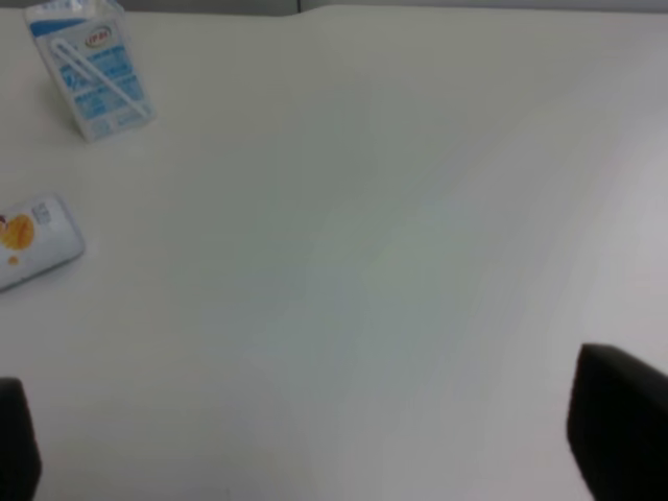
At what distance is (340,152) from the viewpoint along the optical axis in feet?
1.675

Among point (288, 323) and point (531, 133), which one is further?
point (531, 133)

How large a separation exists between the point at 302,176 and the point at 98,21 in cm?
17.7

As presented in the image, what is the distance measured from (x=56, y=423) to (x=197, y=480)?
0.315 feet

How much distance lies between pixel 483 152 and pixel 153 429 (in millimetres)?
315

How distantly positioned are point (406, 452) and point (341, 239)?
16.0 cm

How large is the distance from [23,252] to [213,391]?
159mm

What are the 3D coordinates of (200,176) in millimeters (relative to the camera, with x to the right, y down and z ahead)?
(-109, -68, 501)

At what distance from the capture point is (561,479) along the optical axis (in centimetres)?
36.1

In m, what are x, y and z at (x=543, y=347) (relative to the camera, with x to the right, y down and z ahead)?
(0.128, 0.052, 0.407)

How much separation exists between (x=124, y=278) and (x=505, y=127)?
0.316 m

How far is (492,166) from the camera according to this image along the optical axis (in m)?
0.497

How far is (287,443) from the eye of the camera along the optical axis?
0.377 metres

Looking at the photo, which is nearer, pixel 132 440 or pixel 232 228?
pixel 132 440

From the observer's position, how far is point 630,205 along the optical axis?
470 mm

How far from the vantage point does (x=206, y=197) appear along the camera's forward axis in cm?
48.8

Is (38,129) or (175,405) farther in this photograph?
(38,129)

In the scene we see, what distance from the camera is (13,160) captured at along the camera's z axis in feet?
1.698

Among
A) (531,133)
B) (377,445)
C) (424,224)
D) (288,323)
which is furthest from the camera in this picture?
(531,133)

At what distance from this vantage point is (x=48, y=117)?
1.790 feet

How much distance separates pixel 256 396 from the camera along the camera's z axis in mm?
395

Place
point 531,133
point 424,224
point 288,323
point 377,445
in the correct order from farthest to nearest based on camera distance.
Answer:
point 531,133, point 424,224, point 288,323, point 377,445

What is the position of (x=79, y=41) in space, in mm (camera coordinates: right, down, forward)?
(-182, -156, 452)
